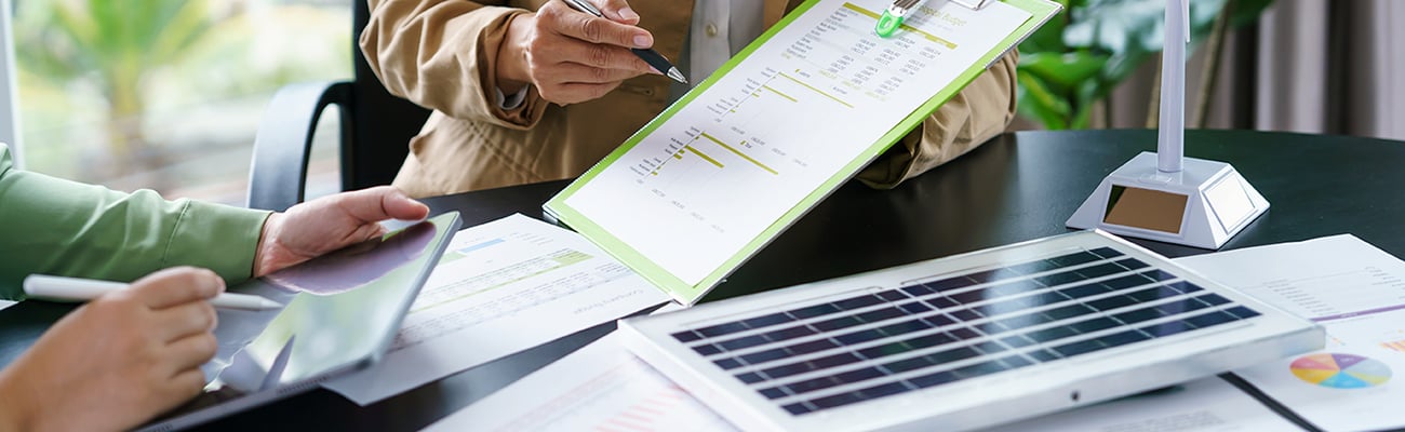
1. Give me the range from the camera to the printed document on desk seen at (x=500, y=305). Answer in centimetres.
Roughly 119.2 centimetres
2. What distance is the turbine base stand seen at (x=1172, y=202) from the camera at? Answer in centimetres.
Roughly 129.6 centimetres
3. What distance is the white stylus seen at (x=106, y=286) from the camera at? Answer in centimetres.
Roughly 102.2 centimetres
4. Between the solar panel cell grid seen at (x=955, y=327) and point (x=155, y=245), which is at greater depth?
Point (x=155, y=245)
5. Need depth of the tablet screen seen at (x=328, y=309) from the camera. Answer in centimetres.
Roughly 110.5 centimetres
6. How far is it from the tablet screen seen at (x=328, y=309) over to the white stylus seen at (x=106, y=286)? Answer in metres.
Roughly 0.132 metres
